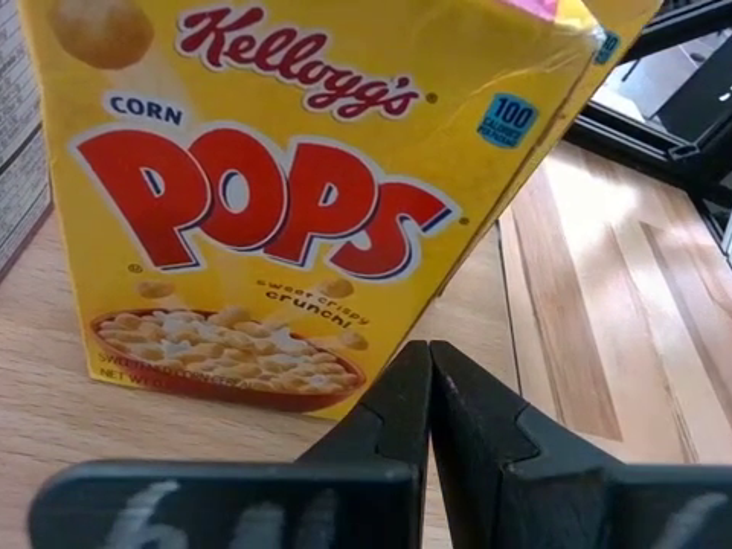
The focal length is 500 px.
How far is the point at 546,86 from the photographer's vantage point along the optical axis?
0.075 metres

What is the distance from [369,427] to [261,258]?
53 millimetres

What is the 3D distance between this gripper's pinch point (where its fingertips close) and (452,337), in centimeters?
14.7

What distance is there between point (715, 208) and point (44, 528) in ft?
1.950

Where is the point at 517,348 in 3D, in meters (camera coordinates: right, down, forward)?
(0.083, 0.040, 0.265)

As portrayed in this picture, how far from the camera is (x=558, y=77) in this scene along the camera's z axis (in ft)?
0.243

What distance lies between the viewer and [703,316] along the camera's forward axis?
1.163 feet

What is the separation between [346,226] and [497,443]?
0.173ft

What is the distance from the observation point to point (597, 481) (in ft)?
0.127

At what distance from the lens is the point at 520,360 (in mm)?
260

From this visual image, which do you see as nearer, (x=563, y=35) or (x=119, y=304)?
(x=563, y=35)

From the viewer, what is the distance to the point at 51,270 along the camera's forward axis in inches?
7.88

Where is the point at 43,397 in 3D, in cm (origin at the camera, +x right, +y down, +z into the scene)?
(-10.9, 4.2, 17.0)

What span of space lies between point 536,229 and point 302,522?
0.338 meters

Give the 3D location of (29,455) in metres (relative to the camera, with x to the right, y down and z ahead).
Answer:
(-0.106, 0.057, 0.158)

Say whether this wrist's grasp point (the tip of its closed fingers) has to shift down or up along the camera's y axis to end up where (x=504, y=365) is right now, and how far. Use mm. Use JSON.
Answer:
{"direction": "down", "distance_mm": 27}

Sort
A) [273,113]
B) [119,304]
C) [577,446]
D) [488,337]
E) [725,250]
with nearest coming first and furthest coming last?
[577,446], [273,113], [119,304], [488,337], [725,250]

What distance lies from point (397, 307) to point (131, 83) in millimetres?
69

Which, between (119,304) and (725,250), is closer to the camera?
(119,304)

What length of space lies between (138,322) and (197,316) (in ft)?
0.062

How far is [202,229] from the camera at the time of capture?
10.3cm

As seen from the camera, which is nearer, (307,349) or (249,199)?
(249,199)

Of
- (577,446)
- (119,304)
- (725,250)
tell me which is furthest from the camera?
(725,250)

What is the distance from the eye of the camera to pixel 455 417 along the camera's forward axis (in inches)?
3.06

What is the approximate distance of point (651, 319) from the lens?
1.074 ft

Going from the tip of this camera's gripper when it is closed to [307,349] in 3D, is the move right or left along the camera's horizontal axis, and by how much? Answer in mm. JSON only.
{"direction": "left", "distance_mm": 31}

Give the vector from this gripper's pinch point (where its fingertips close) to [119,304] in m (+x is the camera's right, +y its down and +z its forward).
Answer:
(-0.077, -0.012, 0.017)
